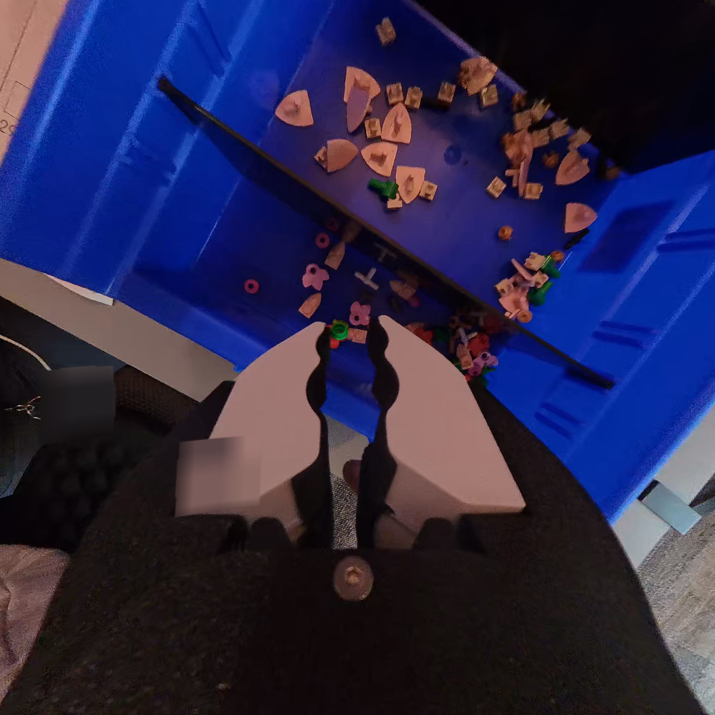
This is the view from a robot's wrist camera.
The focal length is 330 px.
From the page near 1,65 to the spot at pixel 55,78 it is 0.165 meters.
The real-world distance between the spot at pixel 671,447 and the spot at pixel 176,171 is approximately 0.208 meters.
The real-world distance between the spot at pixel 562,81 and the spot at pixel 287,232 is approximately 0.155 meters.
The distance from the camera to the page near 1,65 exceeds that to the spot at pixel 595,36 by 0.035 meters.
